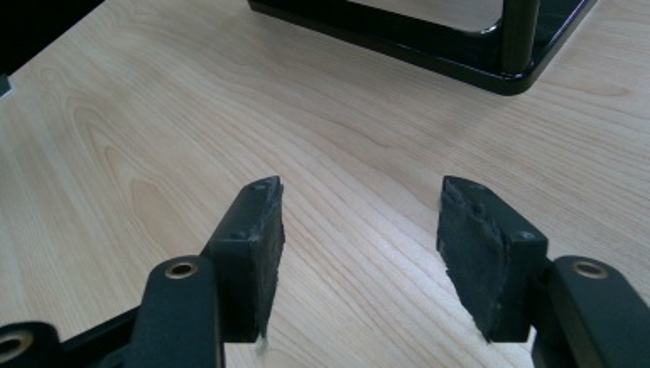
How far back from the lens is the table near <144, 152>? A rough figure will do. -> 12 in
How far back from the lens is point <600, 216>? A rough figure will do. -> 6 in
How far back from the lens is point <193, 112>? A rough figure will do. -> 12 in
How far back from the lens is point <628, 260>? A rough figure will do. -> 6 in
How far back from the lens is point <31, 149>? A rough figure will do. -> 14 in
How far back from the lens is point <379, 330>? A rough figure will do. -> 7 in
